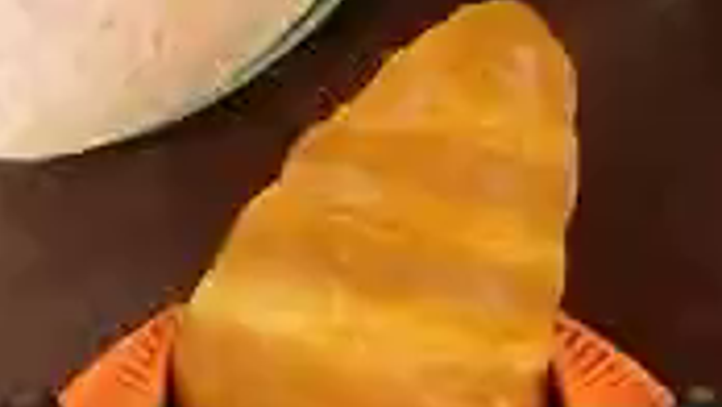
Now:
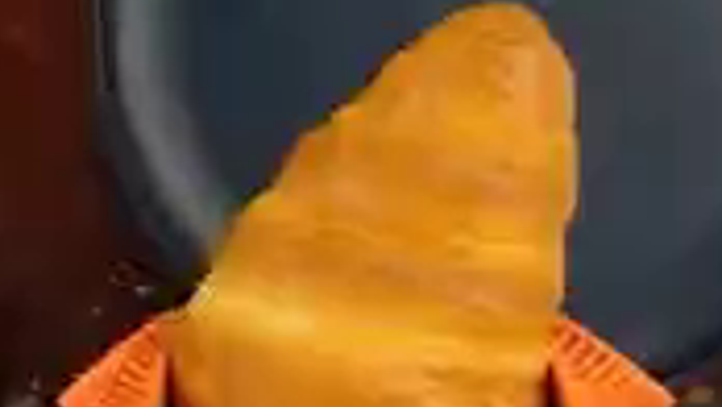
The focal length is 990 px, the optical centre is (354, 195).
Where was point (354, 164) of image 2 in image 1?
moved
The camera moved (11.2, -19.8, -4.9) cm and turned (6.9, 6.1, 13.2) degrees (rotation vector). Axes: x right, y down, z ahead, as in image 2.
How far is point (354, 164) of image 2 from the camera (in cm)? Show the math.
In image 1: it moved, so can't triangulate
Depth by eye: about 16.1 cm
